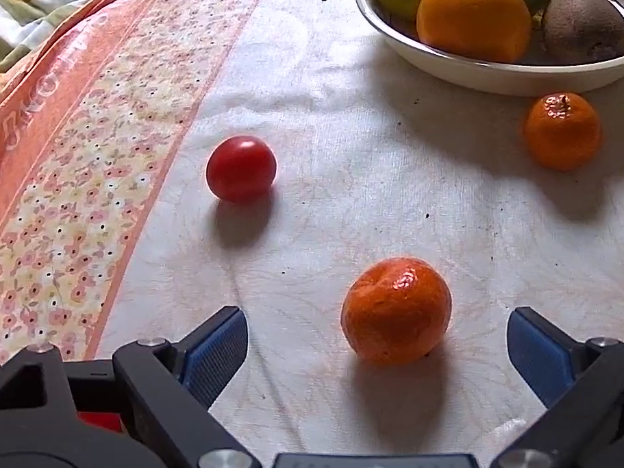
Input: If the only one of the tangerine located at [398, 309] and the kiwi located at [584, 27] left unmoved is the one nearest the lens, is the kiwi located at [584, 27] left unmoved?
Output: no
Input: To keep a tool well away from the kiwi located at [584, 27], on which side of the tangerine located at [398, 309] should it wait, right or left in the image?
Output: left
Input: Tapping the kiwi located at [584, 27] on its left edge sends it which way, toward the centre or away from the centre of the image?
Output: away from the centre
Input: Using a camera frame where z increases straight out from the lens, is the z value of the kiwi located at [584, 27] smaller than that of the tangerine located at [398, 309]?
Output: no
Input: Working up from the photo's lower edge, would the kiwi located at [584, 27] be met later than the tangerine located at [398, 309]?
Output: yes
